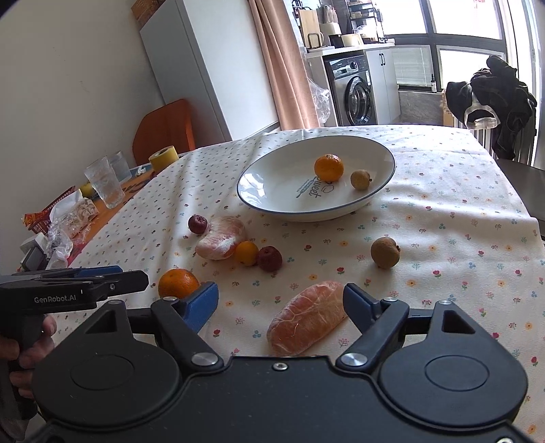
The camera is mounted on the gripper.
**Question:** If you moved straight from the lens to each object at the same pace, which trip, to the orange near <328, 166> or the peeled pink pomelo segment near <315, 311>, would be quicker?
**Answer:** the peeled pink pomelo segment

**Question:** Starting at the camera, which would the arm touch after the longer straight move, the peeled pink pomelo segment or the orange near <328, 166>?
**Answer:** the orange

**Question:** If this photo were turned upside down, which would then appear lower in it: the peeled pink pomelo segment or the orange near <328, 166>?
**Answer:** the orange

